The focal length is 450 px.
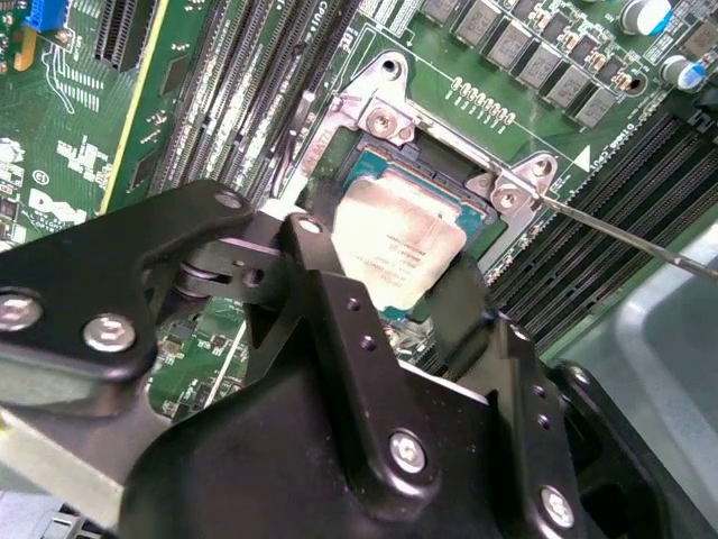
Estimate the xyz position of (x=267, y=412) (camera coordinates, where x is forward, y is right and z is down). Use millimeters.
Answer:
(66, -13, 22)

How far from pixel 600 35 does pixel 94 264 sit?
13.4 centimetres

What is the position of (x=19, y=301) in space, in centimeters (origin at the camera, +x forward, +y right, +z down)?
(6.0, -4.6, 0.5)

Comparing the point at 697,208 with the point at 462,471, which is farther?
the point at 697,208

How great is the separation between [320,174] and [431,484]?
0.104 metres

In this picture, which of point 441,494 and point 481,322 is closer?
point 441,494

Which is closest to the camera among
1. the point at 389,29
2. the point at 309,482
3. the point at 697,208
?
the point at 309,482

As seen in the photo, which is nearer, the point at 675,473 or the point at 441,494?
the point at 441,494

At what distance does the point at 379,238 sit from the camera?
0.150m

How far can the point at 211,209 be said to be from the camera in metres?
0.101

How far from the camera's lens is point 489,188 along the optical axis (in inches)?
5.62

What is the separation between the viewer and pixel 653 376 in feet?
0.488

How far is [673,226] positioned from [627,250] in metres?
0.016

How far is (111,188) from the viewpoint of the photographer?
113 mm

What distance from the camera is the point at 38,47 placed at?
0.126 meters

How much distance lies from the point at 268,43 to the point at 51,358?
0.327 feet

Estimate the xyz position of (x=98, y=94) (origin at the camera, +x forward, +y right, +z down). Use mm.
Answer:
(133, -78, -52)

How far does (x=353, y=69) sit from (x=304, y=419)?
3.87 inches

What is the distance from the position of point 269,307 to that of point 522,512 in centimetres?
7.3

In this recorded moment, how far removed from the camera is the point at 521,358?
10.5 cm

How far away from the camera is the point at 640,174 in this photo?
141 millimetres

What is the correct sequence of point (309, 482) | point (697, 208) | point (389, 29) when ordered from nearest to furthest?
1. point (309, 482)
2. point (389, 29)
3. point (697, 208)

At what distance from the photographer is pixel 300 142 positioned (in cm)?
13.8
